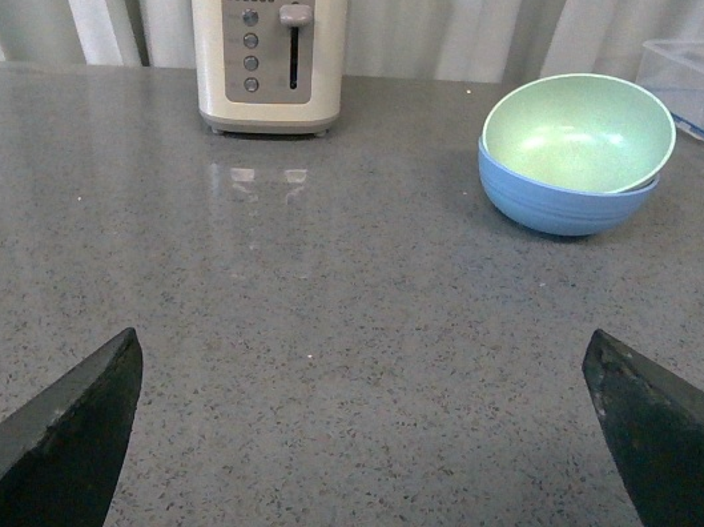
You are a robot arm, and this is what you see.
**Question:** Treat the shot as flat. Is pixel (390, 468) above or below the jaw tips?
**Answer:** below

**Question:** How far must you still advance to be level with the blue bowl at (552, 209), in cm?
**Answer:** 27.1 cm

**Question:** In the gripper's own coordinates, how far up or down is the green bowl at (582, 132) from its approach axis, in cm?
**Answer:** 7.8 cm down

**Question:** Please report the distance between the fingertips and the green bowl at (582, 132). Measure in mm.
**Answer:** 428 mm

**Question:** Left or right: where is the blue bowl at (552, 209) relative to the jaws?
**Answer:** right

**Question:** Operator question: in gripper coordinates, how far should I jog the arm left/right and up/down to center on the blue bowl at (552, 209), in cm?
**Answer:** 17.2 cm right, then 10.9 cm down

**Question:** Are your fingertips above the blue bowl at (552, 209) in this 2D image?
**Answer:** no

